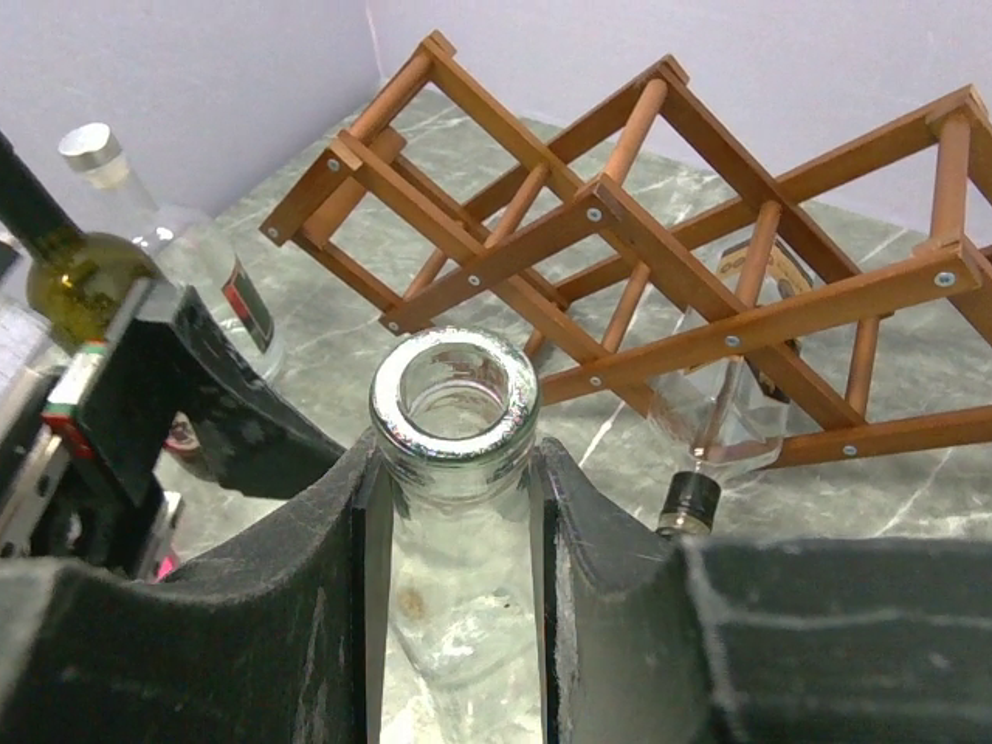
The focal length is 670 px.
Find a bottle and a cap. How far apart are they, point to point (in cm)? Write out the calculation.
Bottle: pixel (454, 388), depth ≈ 13.2 cm
Cap: pixel (90, 146), depth ≈ 41.6 cm
Difference across the image ≈ 28.4 cm
Depth difference = 41.6 - 13.2 = 28.4 cm
Total distance = √(difference across the image² + depth difference²) = √(28.4² + 28.4²) = 40.2 cm
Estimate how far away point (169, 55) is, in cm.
66.4
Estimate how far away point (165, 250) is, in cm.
47.8
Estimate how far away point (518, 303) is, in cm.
42.2
